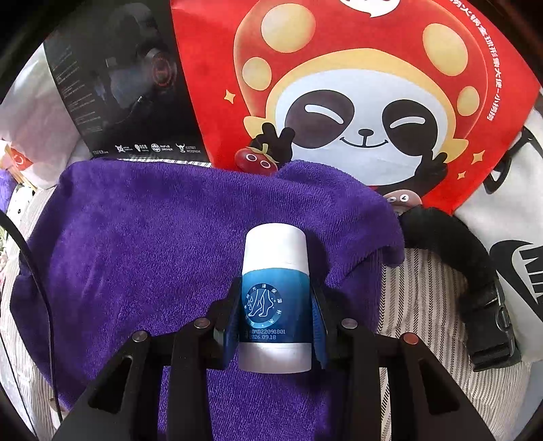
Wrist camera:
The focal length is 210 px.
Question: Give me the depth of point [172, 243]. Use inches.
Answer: 5.5 inches

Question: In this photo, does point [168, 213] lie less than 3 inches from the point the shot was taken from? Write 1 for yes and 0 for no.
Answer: 0

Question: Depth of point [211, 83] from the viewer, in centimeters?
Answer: 10.0 centimeters

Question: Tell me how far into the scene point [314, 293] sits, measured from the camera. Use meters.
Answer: 0.096 meters

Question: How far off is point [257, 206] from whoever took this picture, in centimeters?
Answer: 12.8 centimeters

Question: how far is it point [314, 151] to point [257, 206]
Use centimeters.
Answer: 5.0 centimeters

